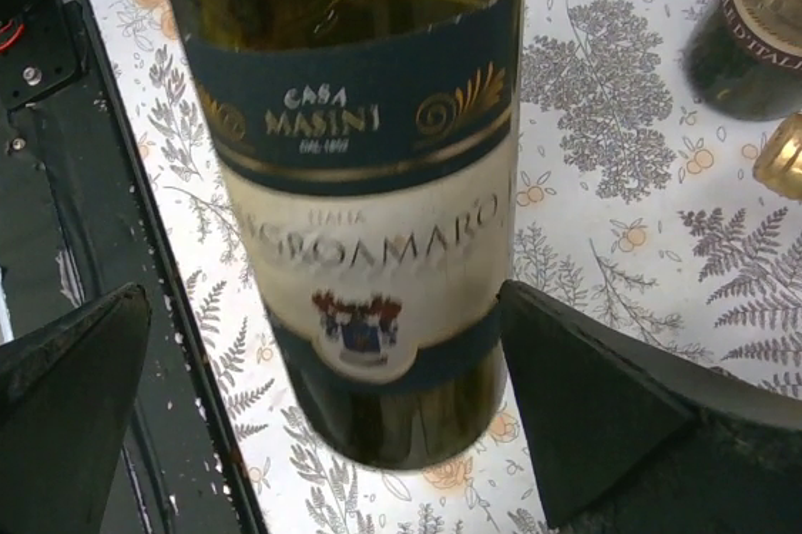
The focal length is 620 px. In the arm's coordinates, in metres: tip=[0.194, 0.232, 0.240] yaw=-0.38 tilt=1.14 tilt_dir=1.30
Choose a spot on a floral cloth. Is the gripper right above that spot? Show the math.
Floral cloth: at (708, 265)
Going straight down, the gripper lands at: (323, 294)
Gap right in the image ≈ 0.159 m
Gap up in the image ≈ 0.038 m
Image right, in the arm's axes = (cos(yaw), sin(yaw)) = (cos(-0.38), sin(-0.38)) = (0.929, -0.371)
Image up, in the arm's axes = (-sin(yaw), cos(yaw)) = (0.371, 0.929)
Move = gap right × image right + gap up × image up = 0.159 × (0.929, -0.371) + 0.038 × (0.371, 0.929) = (0.162, -0.024) m
Goal = tip + move = (0.194, 0.232) + (0.162, -0.024) = (0.356, 0.208) m
Distance to move = √(0.162² + (-0.024)²) = 0.164 m
Lined up (within 0.02 m)? 0.164 ≥ 0.02, so no
